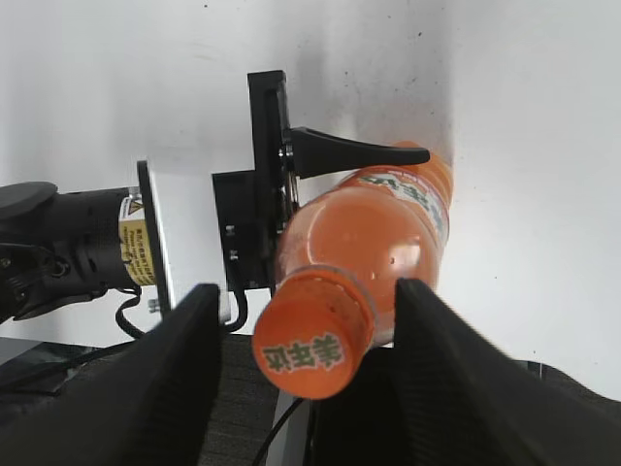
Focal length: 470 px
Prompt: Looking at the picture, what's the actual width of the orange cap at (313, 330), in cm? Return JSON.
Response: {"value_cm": 3.0}

